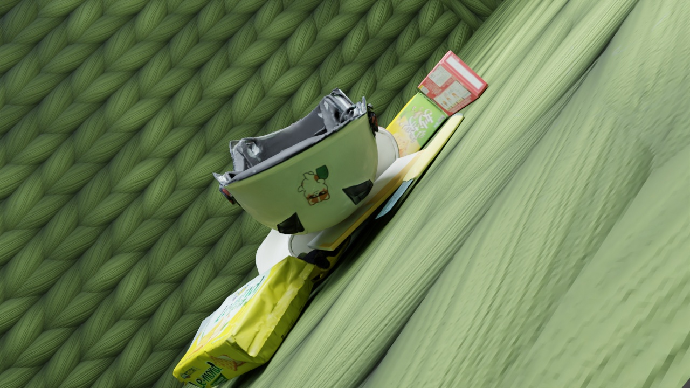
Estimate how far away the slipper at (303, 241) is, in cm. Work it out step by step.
Edges: (393, 136), (294, 255)
Actual span across the line of sight ≈ 26.5 cm
Span in pixels = √((393 − 294)² + (255 − 136)²) = 155 px
Focal length ≈ 490 px
Distance from the camera = focal length × actual span / span in pixels = 490 × 26.5 / 155 = 83.8 cm
